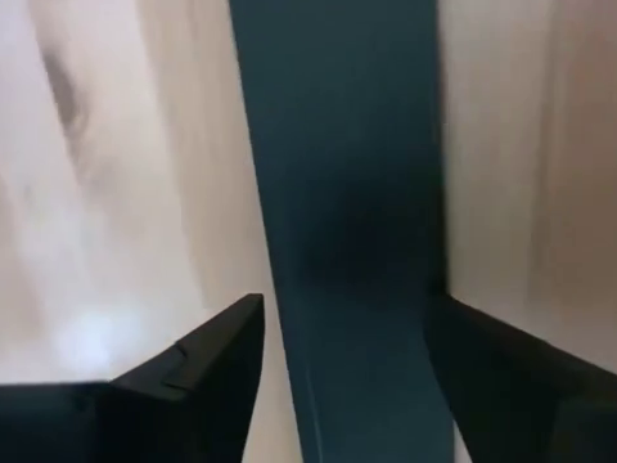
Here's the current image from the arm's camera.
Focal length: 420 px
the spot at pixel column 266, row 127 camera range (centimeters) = 11
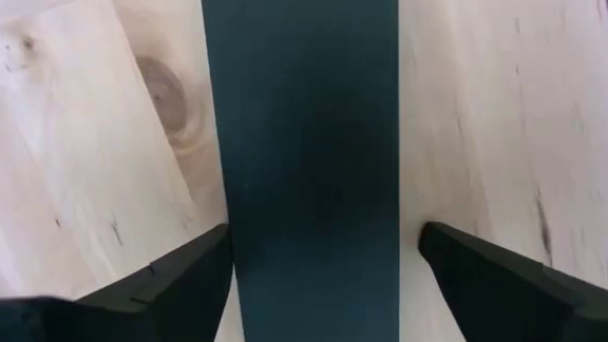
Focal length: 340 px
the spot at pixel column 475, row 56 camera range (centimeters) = 8
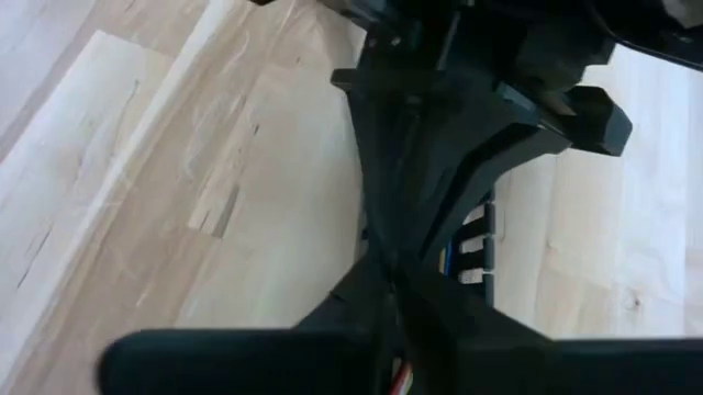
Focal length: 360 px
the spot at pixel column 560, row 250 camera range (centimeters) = 19
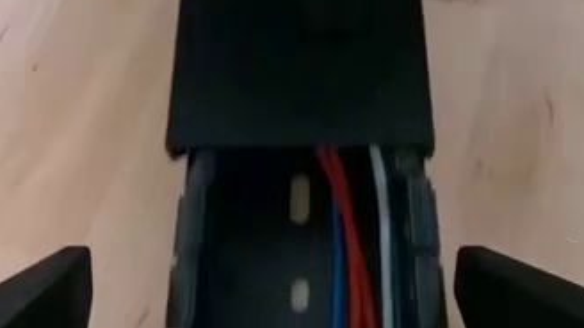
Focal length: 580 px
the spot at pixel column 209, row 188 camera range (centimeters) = 13
